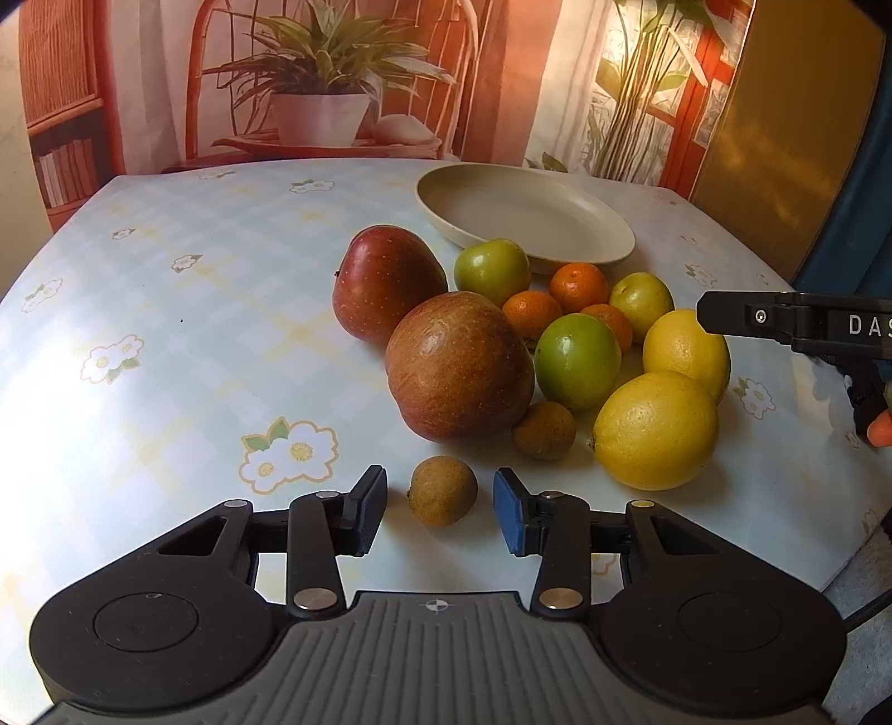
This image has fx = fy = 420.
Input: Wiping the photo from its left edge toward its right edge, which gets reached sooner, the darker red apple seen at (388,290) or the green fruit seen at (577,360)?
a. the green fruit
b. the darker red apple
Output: b.
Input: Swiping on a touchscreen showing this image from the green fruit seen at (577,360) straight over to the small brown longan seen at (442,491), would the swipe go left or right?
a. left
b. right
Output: a.
